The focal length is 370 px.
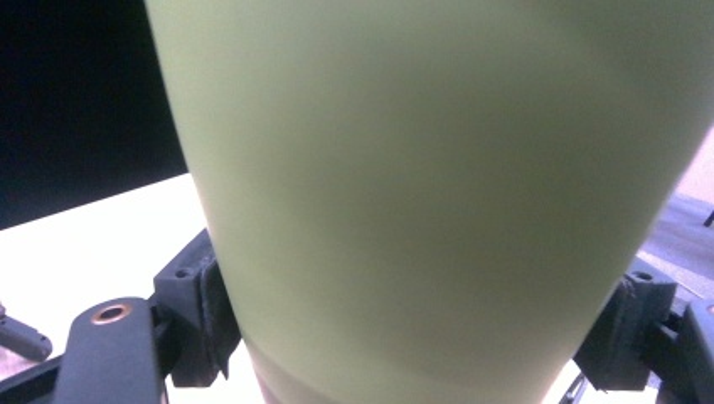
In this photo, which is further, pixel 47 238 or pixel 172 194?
pixel 172 194

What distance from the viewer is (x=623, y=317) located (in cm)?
6.7

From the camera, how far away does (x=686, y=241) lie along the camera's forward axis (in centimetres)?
154.6

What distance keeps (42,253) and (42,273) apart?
35 mm

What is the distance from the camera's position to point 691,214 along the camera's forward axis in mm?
1726

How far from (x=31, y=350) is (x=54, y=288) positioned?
89mm

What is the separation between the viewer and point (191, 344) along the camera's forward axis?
70mm

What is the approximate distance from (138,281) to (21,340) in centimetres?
9.6

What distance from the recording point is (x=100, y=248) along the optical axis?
0.388m

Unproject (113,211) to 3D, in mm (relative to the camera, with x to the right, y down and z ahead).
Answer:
(-296, 12, 444)

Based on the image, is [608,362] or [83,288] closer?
[608,362]

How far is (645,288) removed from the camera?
6.4 cm

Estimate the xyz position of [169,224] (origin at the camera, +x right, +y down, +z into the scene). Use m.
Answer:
(-0.219, 0.027, 0.427)

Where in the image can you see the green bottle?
(421, 192)

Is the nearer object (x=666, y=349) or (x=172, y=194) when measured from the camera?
(x=666, y=349)

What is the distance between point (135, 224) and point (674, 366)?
47.6 centimetres

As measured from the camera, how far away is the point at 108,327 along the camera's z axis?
0.059 metres

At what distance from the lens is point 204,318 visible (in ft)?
0.231
